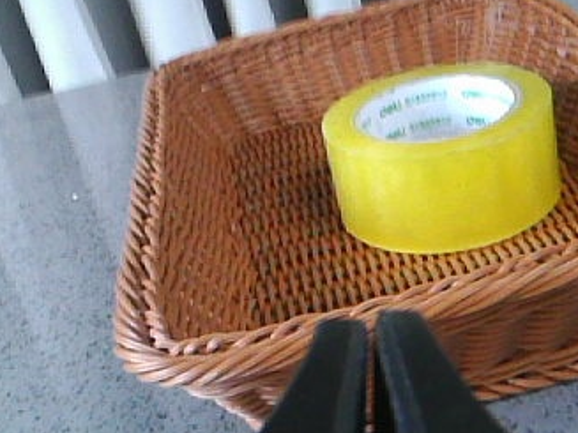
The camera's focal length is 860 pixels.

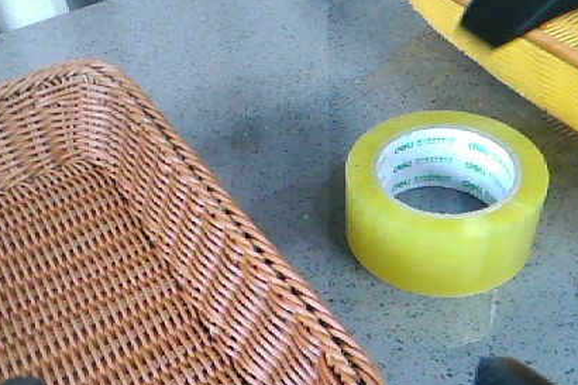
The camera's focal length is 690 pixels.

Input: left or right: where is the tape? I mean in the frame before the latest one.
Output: right
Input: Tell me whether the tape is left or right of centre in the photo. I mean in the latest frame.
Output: right
